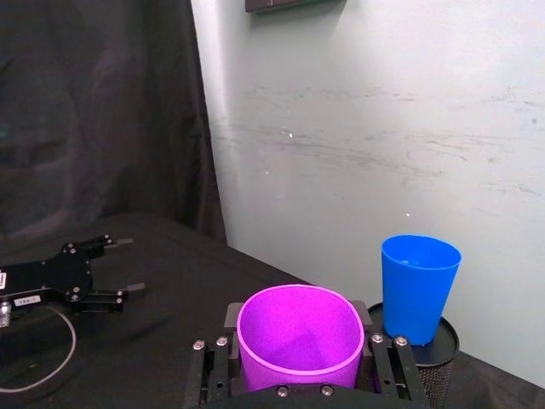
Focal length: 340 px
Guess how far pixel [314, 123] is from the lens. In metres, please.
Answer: I'd say 0.815 meters.
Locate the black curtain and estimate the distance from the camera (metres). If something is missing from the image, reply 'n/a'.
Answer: [94, 112], 0.739 meters
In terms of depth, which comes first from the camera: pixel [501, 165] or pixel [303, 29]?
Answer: Should be pixel [501, 165].
